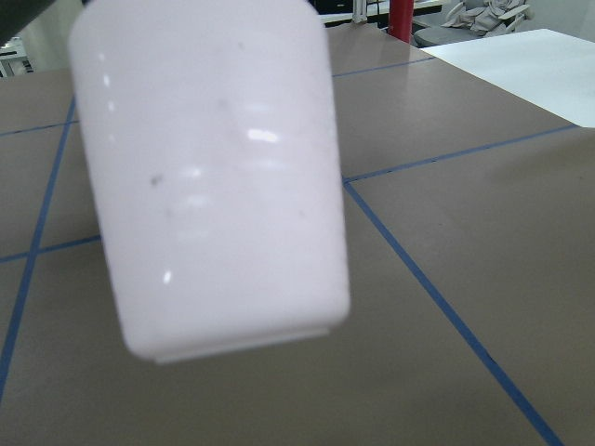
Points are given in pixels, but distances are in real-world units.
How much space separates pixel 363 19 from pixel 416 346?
1130 millimetres

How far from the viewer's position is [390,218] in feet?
1.69

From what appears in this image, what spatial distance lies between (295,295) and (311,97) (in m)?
0.05

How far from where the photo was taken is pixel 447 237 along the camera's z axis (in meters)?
0.48

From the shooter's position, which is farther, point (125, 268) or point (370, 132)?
point (370, 132)

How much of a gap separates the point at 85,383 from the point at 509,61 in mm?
1301

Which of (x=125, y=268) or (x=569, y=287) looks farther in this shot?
(x=569, y=287)

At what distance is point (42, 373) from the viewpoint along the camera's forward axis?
1.226 feet

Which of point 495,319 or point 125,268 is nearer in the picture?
point 125,268

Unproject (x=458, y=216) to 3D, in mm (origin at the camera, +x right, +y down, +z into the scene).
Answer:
(190, -6, 510)

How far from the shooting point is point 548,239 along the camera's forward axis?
0.47 m

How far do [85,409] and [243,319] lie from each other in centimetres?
31.5

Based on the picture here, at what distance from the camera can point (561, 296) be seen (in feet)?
1.32

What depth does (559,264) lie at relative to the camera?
0.44 m

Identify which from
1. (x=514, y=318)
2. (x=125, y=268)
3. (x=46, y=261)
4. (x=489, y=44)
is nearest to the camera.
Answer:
(x=125, y=268)

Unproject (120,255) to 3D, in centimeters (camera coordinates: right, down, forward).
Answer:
(-4.5, 0.9, 10.8)

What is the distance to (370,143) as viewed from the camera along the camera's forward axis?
67.3cm

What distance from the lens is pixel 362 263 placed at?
0.46 metres

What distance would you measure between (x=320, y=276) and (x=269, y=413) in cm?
25.8

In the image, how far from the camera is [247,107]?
0.344 ft

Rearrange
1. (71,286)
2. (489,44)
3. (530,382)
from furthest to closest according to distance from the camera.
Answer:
(489,44), (71,286), (530,382)

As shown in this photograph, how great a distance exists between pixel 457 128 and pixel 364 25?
2.296ft

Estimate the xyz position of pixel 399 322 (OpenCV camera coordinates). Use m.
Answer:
(0.092, 0.092, 0.392)
